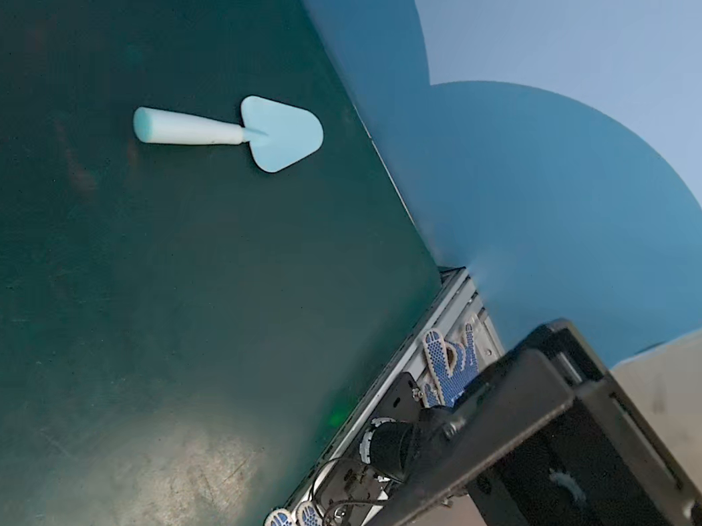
Input: Which of the pale blue shovel at pixel (233, 133) or point (437, 383) is the shorter distance from the camera?
Output: The pale blue shovel at pixel (233, 133).
Input: Which of point (558, 392) or point (519, 49) is the shorter distance from the camera?
Output: Point (558, 392).
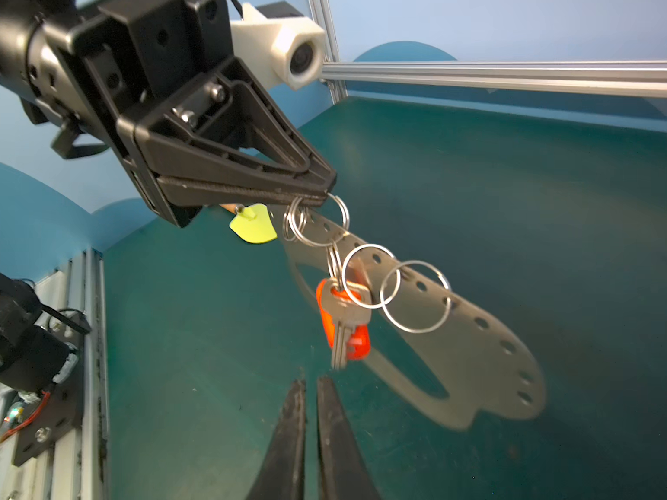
Input: Which of point (374, 396) or point (619, 113) is the shorter distance from the camera?
Output: Point (374, 396).
Input: Which of point (35, 220) or point (128, 412) is the shorter distance from the camera?
Output: Point (128, 412).
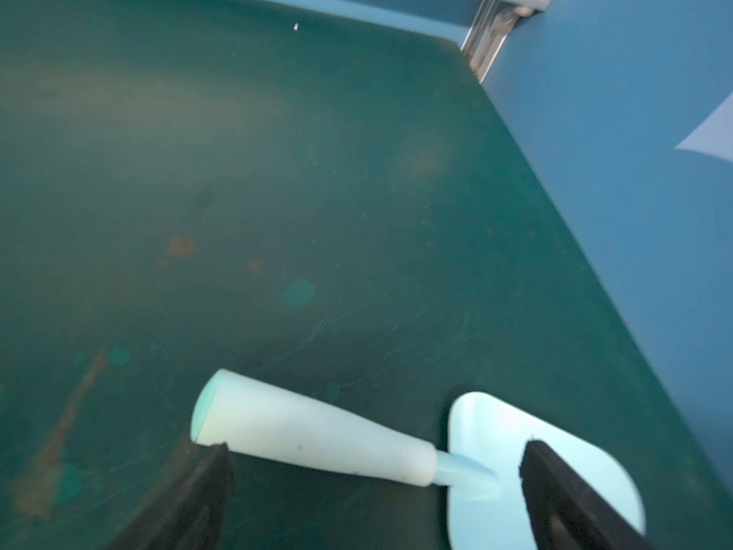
Input: Which of point (722, 348) or the pale blue shovel at pixel (318, 432) is the shorter distance from the camera?
Output: The pale blue shovel at pixel (318, 432).
Input: Which of point (325, 266) or point (693, 278) is the shorter distance from the camera?
Output: Point (325, 266).
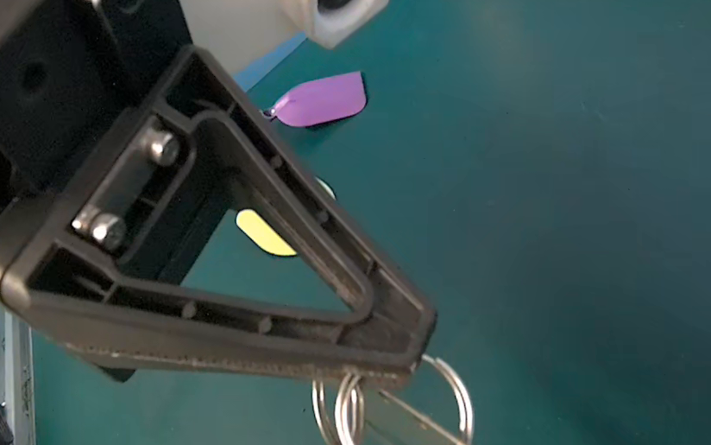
Input: Which of point (141, 136) or point (601, 424) is the shorter distance from the camera?
Output: Point (141, 136).
